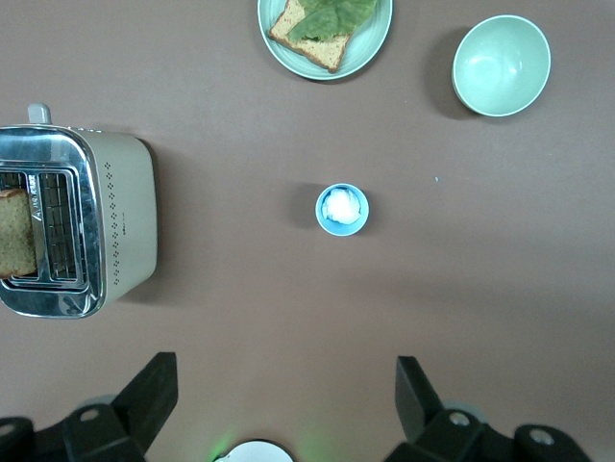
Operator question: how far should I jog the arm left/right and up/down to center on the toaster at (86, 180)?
26.8 centimetres left; 10.4 centimetres up
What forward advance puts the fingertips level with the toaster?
30.4 centimetres
